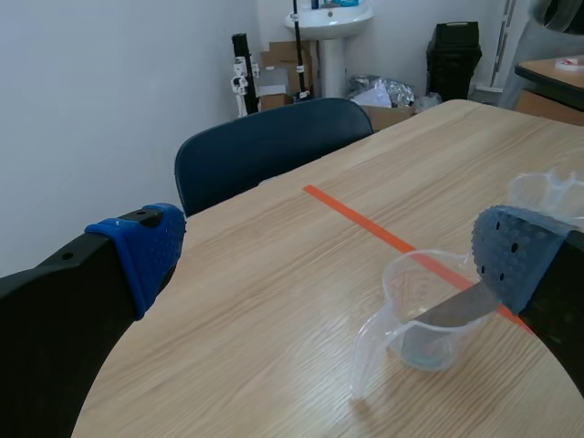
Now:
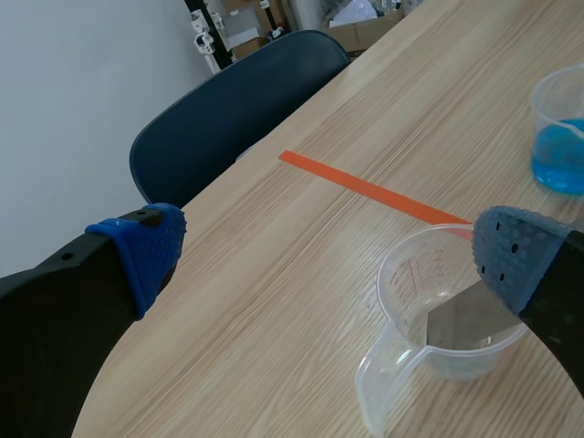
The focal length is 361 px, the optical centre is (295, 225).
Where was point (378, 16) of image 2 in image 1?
[392, 107]
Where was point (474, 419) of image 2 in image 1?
[430, 399]
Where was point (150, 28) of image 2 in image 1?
[198, 59]
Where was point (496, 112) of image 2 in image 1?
[481, 198]
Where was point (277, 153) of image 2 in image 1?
[302, 185]
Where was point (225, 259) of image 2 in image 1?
[246, 253]
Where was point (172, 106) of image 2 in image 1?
[223, 125]
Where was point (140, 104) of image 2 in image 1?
[171, 118]
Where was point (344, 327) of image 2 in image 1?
[339, 320]
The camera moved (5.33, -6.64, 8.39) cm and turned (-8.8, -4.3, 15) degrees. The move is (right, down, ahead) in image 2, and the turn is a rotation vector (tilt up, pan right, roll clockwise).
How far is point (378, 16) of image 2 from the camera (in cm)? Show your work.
Match in image 1: (392, 107)
Lens distortion: small
With the camera's turn undone = (392, 107) rotated by (8.8, 4.3, -15) degrees = (385, 12)
Shift in x = 385 - 378 = 7 px, too small to triangulate
Estimated depth ~ 202.5 cm
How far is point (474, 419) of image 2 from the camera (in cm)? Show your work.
Match in image 1: (430, 399)
Lens distortion: small
With the camera's turn undone = (430, 399) rotated by (8.8, 4.3, -15) degrees = (487, 298)
Shift in y = 298 - 419 = -121 px
Pixels from centre = 298 - 225 = 73 px
Depth = (focal length * move down - pixels from centre * move ahead) / shift = (361 * (-6.64) - 73 * 8.39) / (-121) = (-2397.04 - 612.47) / (-121) = -3009.51 / (-121) = 24.9 cm
